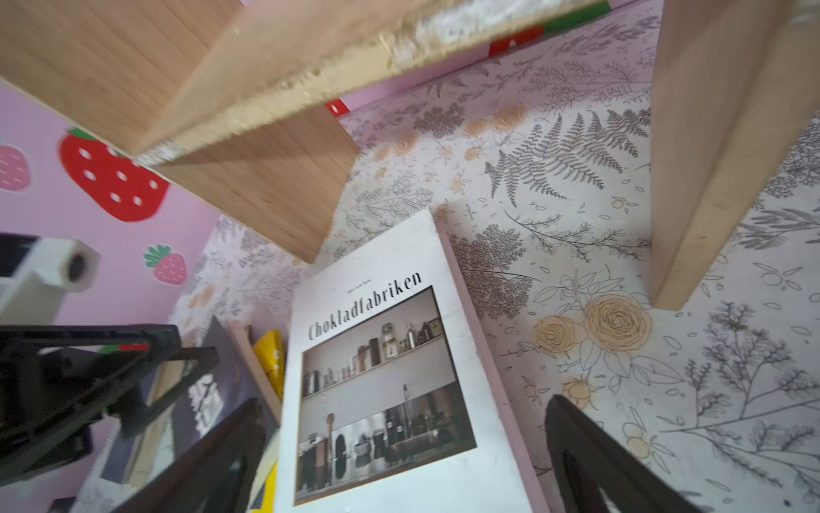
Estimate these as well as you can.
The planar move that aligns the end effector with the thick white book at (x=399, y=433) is 0.2 cm to the left and 10.5 cm down.
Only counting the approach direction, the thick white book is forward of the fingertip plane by 6.1 cm.
